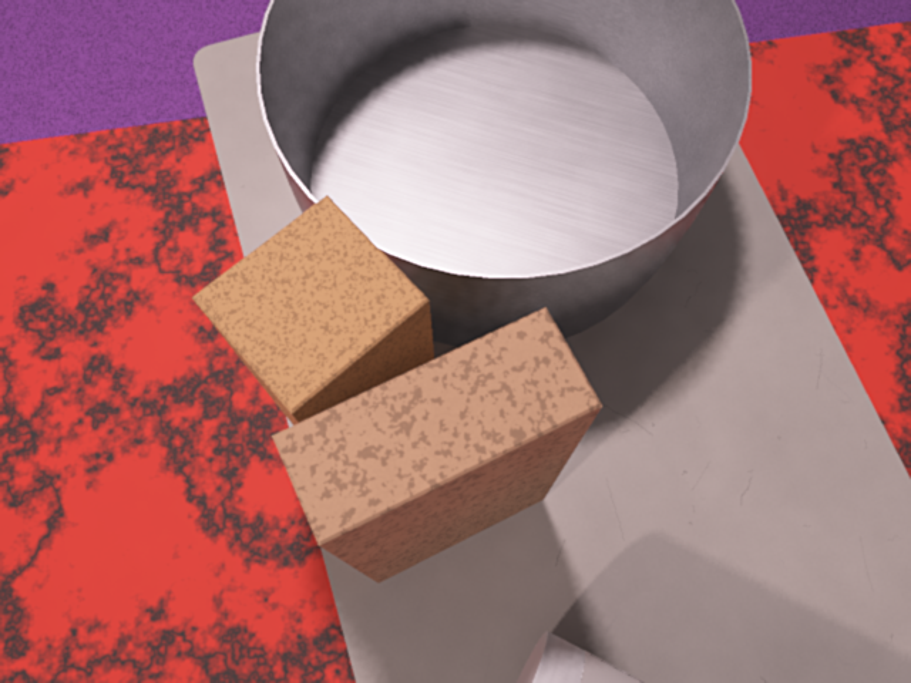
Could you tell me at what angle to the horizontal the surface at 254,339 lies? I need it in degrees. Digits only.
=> 0
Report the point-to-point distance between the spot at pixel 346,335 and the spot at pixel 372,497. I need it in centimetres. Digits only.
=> 4.5
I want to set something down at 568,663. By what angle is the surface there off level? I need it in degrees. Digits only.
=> 52
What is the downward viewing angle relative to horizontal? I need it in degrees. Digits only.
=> 70
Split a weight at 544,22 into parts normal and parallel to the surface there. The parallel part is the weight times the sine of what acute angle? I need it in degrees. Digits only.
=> 83
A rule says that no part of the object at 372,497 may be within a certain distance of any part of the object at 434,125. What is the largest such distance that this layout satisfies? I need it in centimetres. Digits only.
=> 3.7
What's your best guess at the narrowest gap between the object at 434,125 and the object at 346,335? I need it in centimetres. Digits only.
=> 1.5
